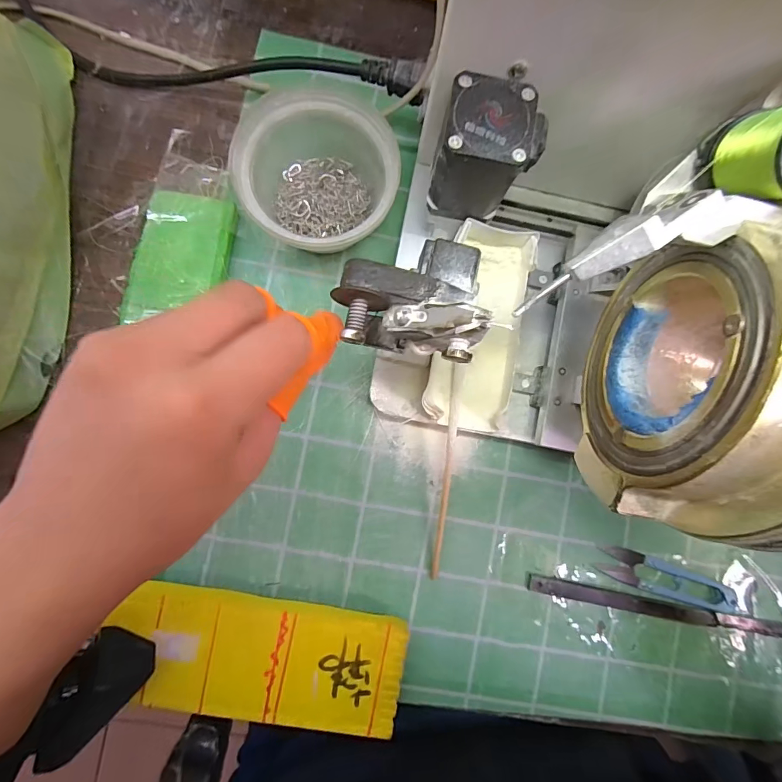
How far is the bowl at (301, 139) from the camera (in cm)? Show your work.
Edges: (227, 169), (401, 169)
Physical size across the line of sight ≈ 11.5 cm
Size in the image = 401 − 227 = 174 px
Focal length ≈ 410 px
Distance = focal length × physical size / size in the image = 410 × 11.5 / 174 = 27.1 cm
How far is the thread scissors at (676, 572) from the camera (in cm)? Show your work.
Edges: (602, 551), (737, 599)
Physical size across the line of sight ≈ 10.2 cm
Size in the image = √((737 − 602)² + (599 − 551)²) = 143 px
Distance = focal length × physical size / size in the image = 410 × 10.2 / 143 = 29.2 cm
